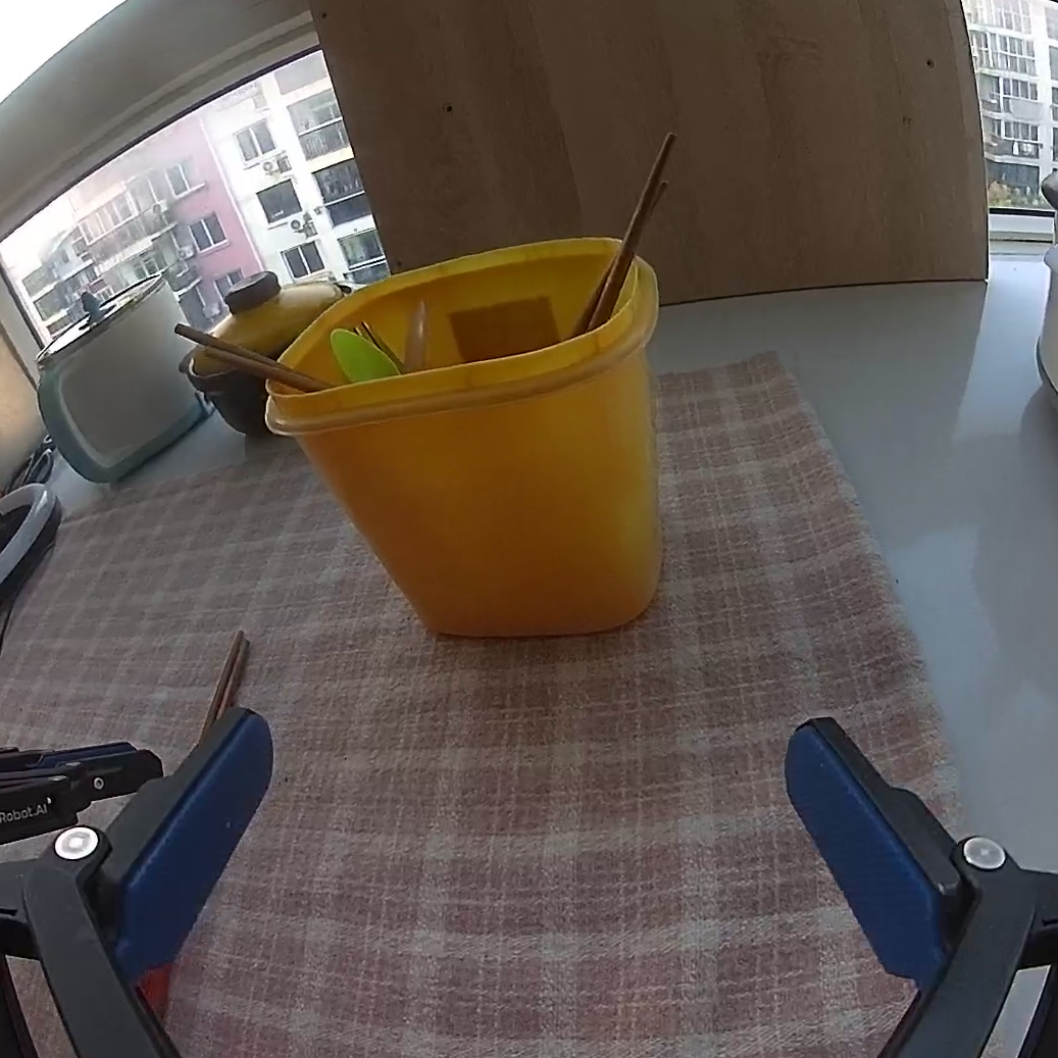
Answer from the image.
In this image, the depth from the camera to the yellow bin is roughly 20.6 centimeters.
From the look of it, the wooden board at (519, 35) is 37.6 centimeters from the camera.
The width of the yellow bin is 12.5 centimeters.
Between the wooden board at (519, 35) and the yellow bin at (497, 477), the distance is 40.7 centimeters.
